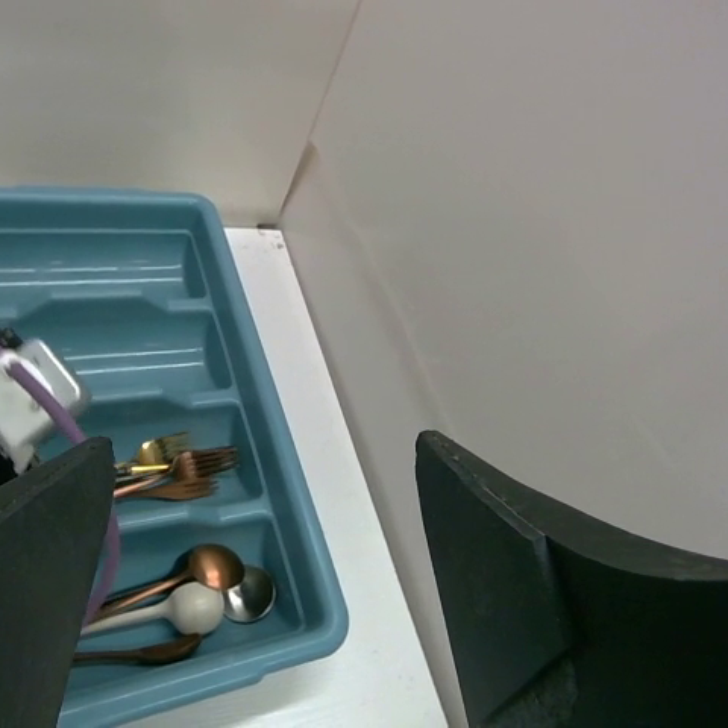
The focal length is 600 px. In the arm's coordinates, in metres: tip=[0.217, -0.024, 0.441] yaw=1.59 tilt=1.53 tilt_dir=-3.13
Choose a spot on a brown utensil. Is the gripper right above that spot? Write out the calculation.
Brown utensil: at (166, 652)
Where the gripper would land: (141, 686)
Offset right in the image ≈ 0.019 m
Offset up in the image ≈ 0.033 m
Image right, in the arm's axes = (cos(yaw), sin(yaw)) = (cos(1.59), sin(1.59)) = (-0.019, 1.000)
Image up, in the arm's axes = (-sin(yaw), cos(yaw)) = (-1.000, -0.019)
Move = offset right × image right + offset up × image up = 0.019 × (-0.019, 1.000) + 0.033 × (-1.000, -0.019) = (-0.033, 0.018) m
Goal = tip + move = (0.217, -0.024) + (-0.033, 0.018) = (0.184, -0.006) m
Distance to move = √((-0.033)² + 0.018²) = 0.038 m
Lined up (within 0.02 m)? 0.038 ≥ 0.02, so no
